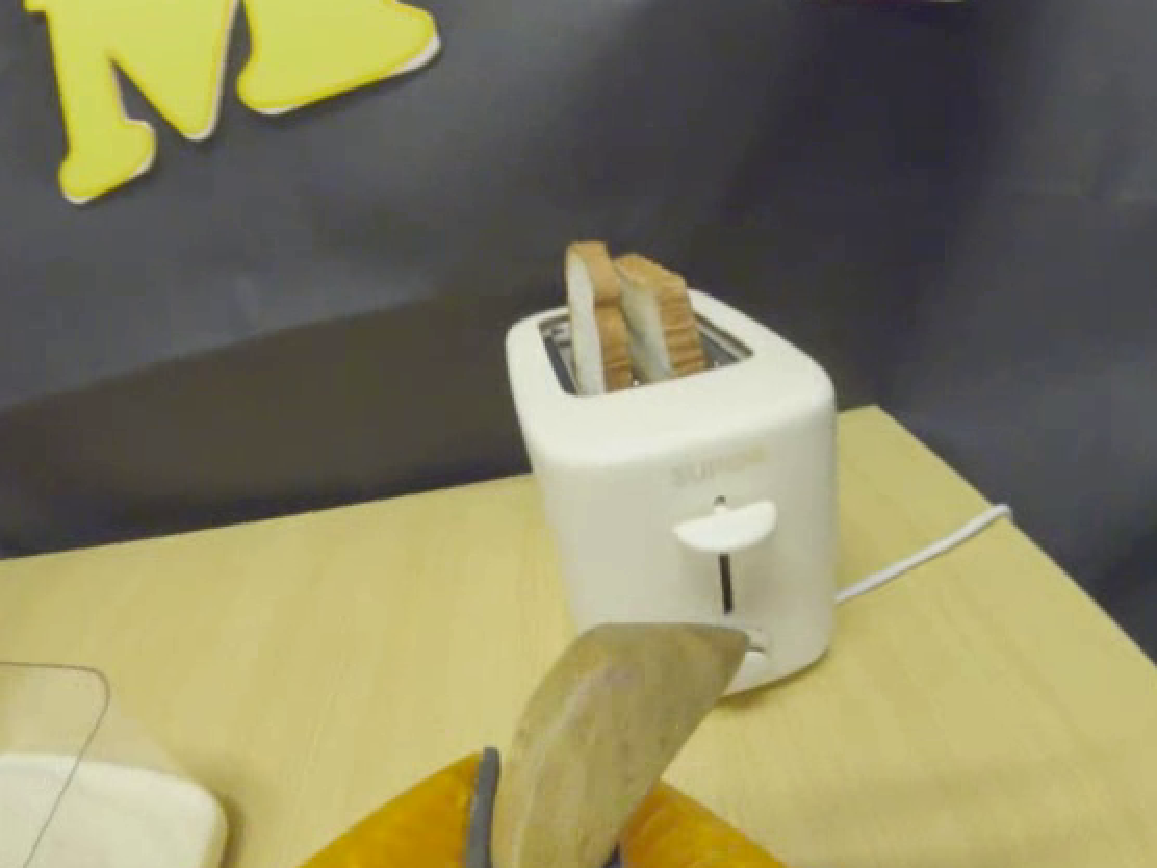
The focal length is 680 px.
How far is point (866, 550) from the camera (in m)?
0.361
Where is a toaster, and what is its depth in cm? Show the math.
Pixel: (691, 506)
Edge pixels: (545, 513), (836, 475)
Size in the image = √((836 − 545)² + (513 − 475)²) = 293 px
Actual size ≈ 11.6 cm
Depth = focal length × actual size ÷ size in the image = 680 × 11.6 ÷ 293 = 26.9 cm
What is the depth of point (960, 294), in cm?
40.3
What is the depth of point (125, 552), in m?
0.568
